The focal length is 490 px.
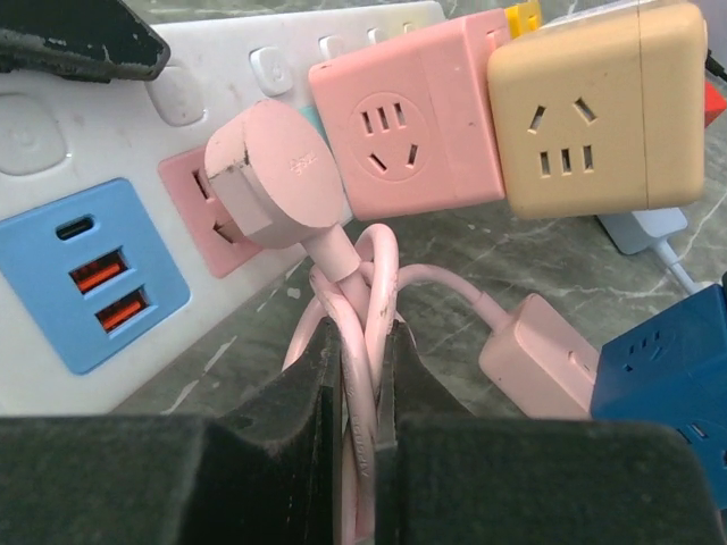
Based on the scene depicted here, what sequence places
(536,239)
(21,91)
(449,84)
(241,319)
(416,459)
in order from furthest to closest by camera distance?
(536,239) > (241,319) > (449,84) > (21,91) > (416,459)

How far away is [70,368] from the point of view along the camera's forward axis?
105 millimetres

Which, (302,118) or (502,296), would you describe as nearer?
(302,118)

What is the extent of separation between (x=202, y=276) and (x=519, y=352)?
0.473 feet

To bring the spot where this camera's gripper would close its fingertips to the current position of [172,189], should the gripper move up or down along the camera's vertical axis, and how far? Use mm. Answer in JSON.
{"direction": "up", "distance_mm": 39}

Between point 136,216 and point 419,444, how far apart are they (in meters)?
0.107

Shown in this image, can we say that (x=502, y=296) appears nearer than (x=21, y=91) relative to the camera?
No

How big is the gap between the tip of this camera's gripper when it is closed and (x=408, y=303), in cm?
13.0

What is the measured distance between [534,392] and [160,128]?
0.185 meters

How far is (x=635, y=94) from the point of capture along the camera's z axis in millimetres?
128

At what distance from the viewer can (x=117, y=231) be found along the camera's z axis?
0.377 feet

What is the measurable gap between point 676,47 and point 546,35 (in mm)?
34

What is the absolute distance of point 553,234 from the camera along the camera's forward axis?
1.061 feet

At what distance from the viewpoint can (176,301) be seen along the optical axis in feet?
0.411

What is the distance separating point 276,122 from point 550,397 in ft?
0.557

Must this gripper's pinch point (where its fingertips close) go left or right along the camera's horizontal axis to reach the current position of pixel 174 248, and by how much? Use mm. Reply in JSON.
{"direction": "left", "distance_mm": 50}

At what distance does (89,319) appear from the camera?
0.356ft

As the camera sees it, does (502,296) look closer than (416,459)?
No

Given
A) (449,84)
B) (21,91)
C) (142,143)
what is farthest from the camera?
(449,84)

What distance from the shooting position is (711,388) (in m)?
0.157

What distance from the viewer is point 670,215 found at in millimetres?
321

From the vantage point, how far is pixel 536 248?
0.315m

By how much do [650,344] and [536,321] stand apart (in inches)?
1.93

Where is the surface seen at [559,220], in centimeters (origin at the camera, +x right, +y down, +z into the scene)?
(13.4, -3.5, 32.9)

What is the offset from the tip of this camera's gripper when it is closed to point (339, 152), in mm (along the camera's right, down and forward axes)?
(-11, -60, 22)

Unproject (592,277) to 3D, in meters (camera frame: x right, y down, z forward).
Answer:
(0.149, 0.003, 0.313)

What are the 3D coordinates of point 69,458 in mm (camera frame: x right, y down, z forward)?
(-19, 12, 33)
